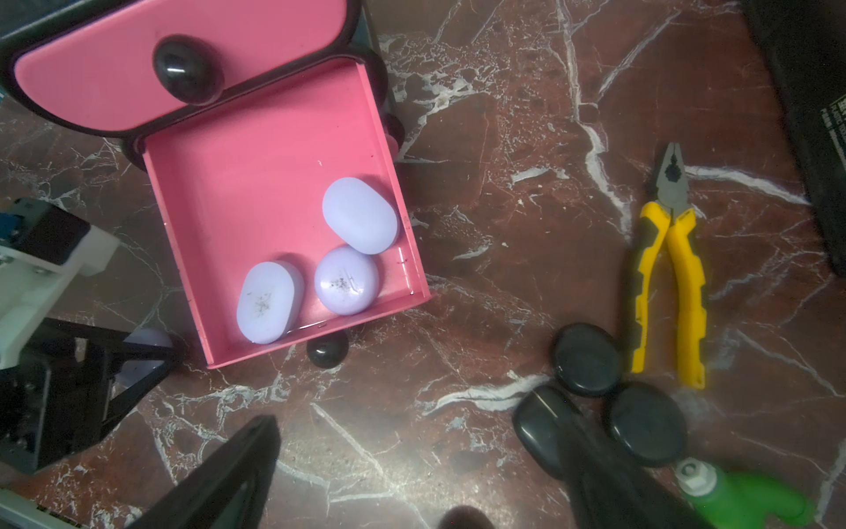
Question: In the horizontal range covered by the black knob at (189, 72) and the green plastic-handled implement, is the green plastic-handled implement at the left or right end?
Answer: right

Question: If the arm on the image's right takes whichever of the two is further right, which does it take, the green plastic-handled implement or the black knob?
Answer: the green plastic-handled implement

